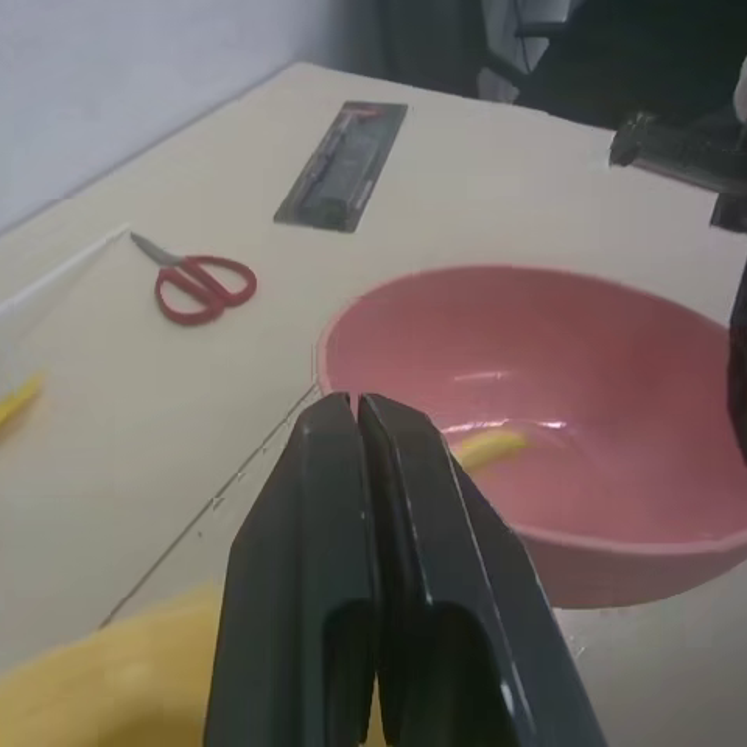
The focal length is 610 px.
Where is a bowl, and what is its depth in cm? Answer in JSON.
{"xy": [414, 341], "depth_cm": 23.0}
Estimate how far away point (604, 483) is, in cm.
21.4
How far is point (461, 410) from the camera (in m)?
0.235
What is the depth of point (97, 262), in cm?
57.3
